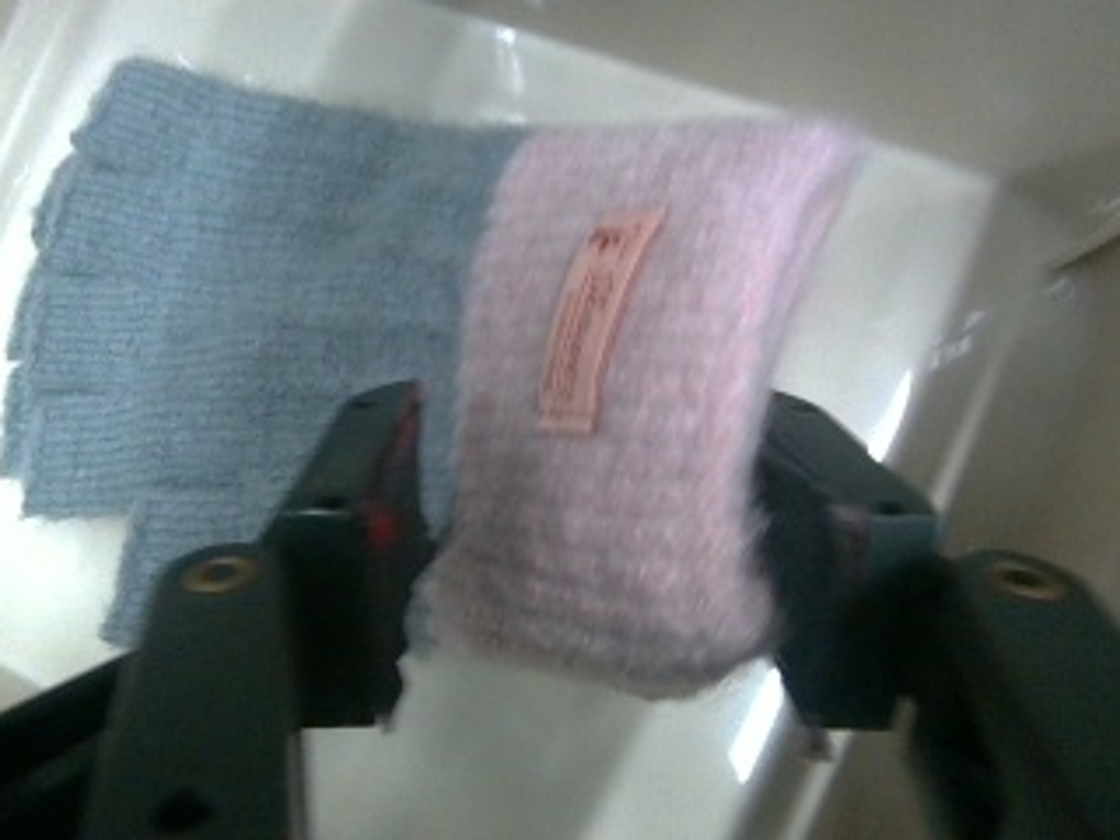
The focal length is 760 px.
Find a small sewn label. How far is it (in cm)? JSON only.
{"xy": [603, 267], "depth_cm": 9.0}
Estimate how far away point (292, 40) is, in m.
0.174
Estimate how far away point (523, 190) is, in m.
0.101
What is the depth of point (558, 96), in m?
0.161
